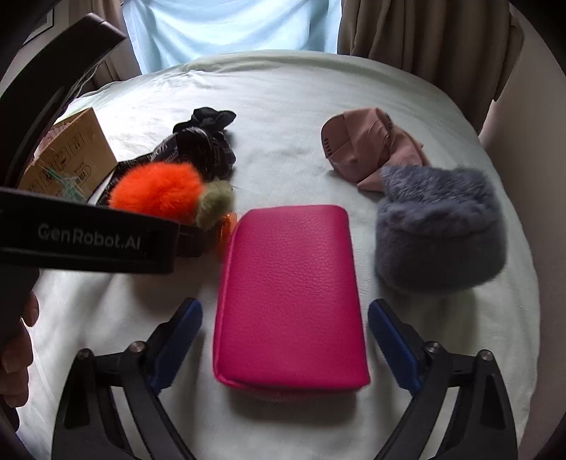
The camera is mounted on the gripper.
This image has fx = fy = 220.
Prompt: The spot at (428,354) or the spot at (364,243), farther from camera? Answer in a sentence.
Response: The more distant is the spot at (364,243).

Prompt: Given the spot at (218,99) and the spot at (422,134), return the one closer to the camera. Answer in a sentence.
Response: The spot at (422,134) is in front.

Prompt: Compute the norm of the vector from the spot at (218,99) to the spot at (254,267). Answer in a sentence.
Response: I get 335 mm.

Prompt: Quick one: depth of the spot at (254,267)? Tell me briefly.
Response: Somewhere near 94 mm.

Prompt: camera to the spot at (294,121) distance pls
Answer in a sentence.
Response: The camera is 241 mm from the spot at (294,121).

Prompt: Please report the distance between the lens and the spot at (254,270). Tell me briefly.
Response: 93 mm.

